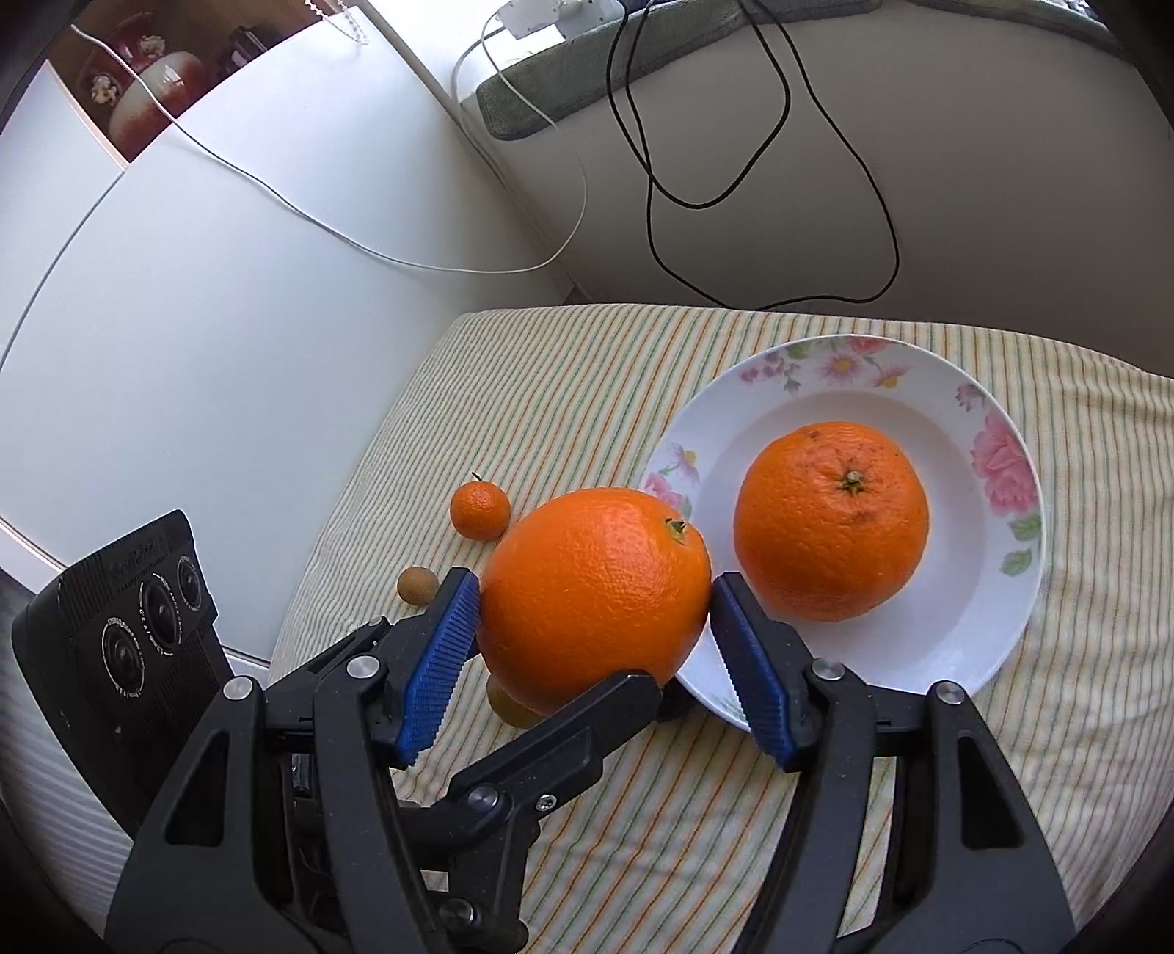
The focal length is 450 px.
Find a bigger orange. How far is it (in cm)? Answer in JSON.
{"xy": [596, 584], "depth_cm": 10.2}
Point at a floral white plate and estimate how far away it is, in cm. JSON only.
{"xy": [955, 621], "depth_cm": 11.7}
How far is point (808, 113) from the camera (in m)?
0.247
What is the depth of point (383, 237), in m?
0.380
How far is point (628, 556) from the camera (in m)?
0.104
